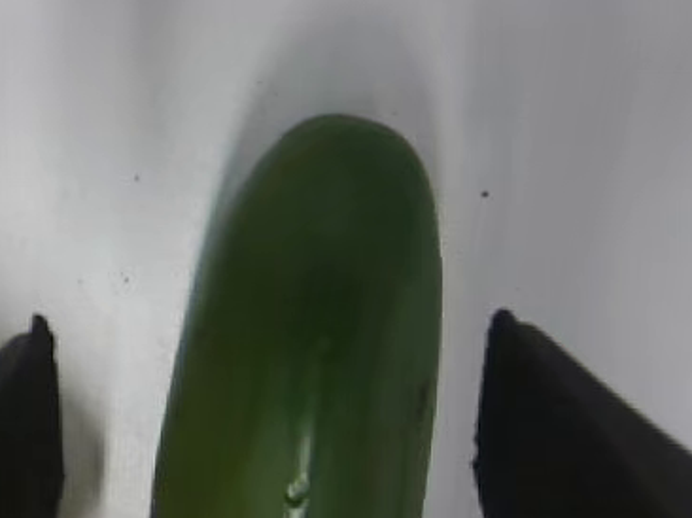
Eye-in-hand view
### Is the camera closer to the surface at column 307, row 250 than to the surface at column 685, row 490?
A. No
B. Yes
A

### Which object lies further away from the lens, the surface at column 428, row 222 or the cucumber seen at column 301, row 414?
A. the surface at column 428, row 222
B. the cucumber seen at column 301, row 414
A

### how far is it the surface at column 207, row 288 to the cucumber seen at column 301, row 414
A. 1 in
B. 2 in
A

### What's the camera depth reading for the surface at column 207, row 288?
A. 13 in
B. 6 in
B

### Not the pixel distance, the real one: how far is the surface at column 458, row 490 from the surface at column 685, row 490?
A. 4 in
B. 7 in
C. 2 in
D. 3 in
A

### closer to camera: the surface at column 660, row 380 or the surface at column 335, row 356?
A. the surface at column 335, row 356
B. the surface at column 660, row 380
A

